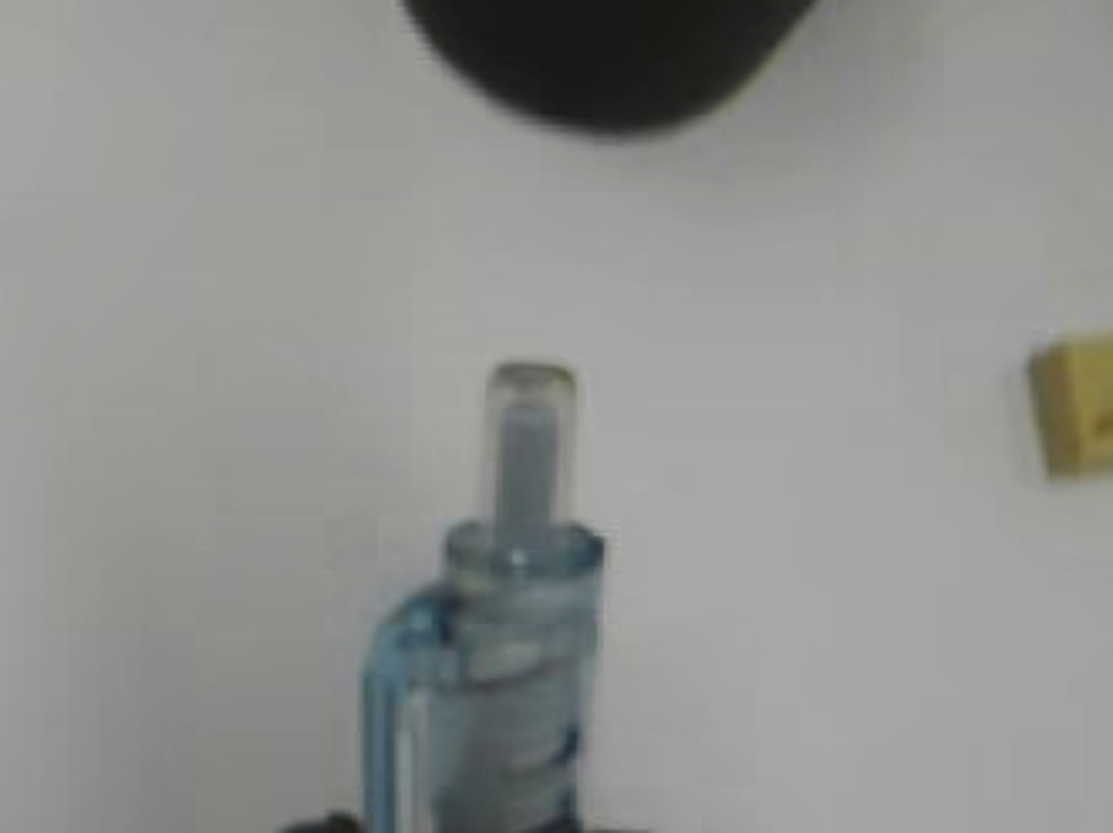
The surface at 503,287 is 0 millimeters above the table.
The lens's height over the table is 254 millimeters.
